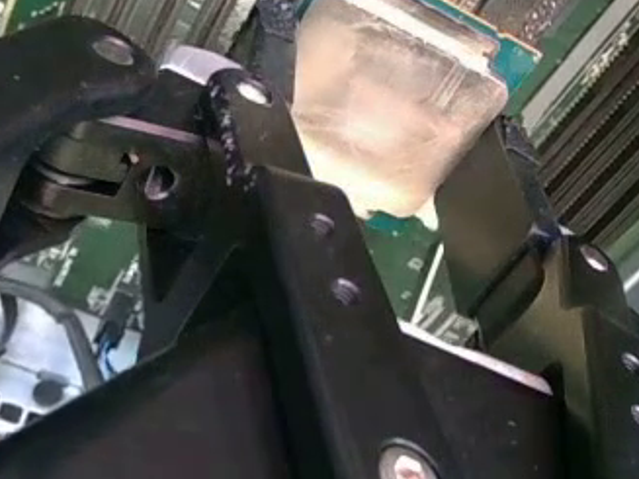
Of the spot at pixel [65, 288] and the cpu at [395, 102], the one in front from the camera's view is the cpu at [395, 102].
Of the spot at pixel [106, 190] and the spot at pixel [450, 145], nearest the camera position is the spot at pixel [106, 190].
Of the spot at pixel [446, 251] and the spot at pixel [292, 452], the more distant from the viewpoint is the spot at pixel [446, 251].
